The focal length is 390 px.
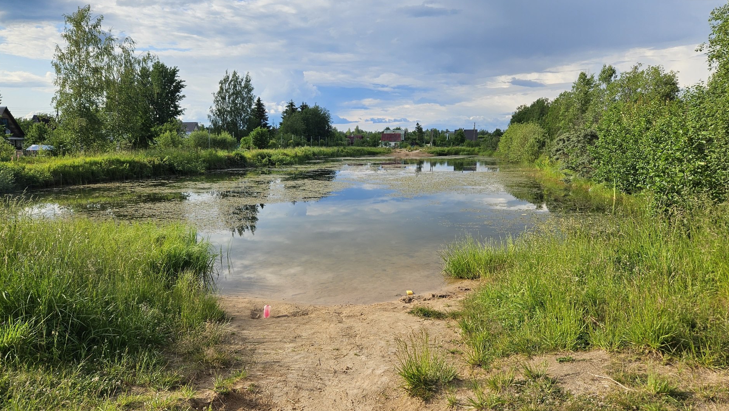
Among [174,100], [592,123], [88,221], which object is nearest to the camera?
[88,221]

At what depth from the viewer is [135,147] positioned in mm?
29265

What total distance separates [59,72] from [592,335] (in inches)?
1234

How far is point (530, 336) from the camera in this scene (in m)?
3.55

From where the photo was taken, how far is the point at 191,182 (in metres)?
22.5

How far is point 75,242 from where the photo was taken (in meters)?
4.54

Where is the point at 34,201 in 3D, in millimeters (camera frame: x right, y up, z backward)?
(-11530, 142, -13456)

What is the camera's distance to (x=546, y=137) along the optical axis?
37.4m

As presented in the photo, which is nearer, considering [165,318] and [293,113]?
[165,318]

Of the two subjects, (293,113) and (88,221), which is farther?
(293,113)

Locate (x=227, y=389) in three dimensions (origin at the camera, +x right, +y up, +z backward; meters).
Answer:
(-1.10, -1.48, -3.08)

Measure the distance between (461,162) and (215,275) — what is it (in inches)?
1737

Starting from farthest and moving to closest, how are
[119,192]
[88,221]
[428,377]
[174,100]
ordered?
[174,100]
[119,192]
[88,221]
[428,377]

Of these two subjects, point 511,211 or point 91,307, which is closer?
point 91,307

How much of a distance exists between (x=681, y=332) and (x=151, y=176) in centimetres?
2698

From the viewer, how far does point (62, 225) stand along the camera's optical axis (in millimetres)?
5086

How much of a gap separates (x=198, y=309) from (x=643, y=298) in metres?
4.58

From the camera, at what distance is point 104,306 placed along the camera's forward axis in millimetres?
3589

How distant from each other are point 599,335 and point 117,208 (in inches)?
554

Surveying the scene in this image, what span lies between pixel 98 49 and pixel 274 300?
93.7ft

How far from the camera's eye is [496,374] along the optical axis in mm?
3112

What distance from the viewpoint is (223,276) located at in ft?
24.0

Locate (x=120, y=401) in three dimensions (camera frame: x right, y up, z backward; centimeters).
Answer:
(-165, -133, -260)
